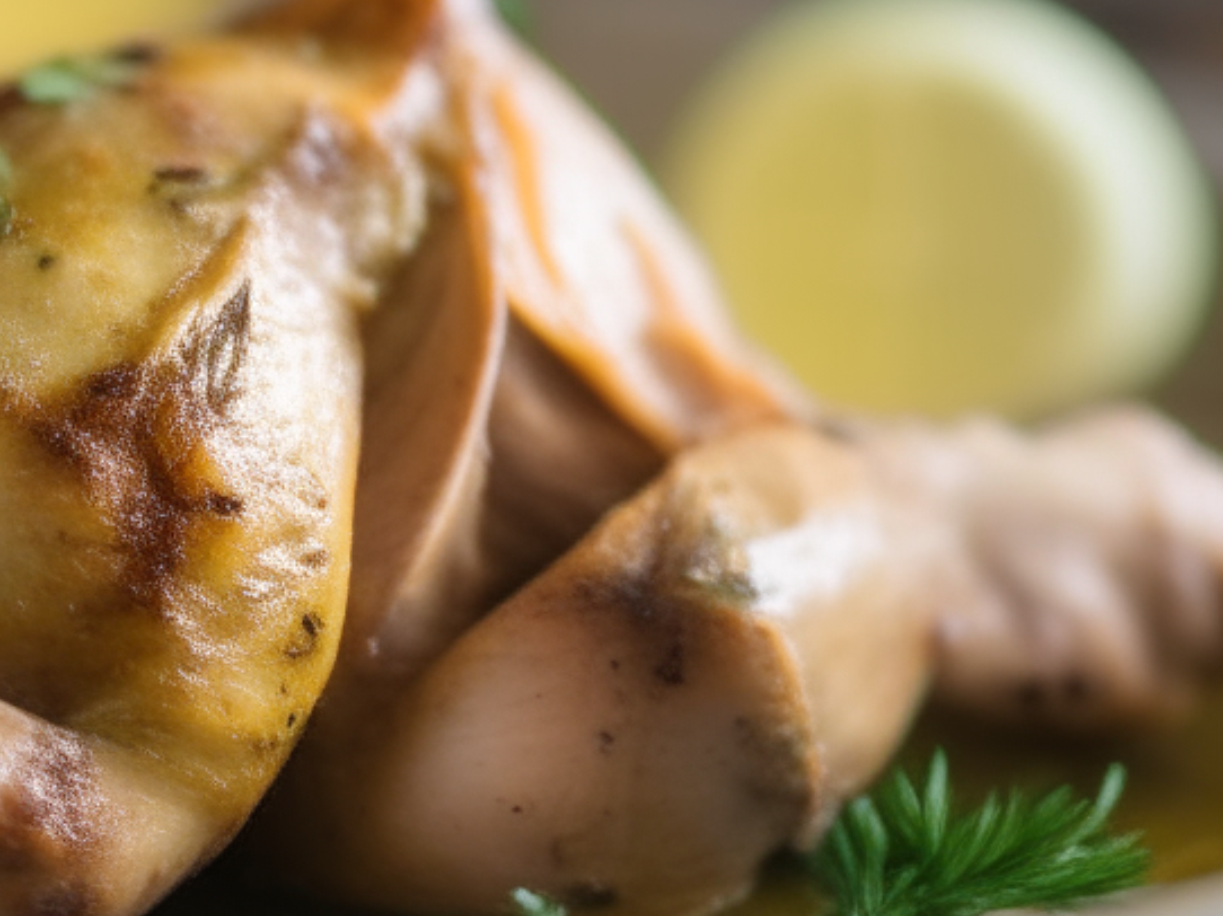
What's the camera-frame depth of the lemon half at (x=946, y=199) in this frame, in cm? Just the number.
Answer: 45.1
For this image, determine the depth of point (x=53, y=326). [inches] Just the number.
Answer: 12.5
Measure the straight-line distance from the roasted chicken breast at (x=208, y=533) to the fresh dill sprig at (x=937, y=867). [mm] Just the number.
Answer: 63
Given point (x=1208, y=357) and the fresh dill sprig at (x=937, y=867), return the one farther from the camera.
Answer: point (x=1208, y=357)
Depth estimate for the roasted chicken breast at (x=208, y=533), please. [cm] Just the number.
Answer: 31.3
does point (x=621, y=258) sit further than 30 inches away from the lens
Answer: no
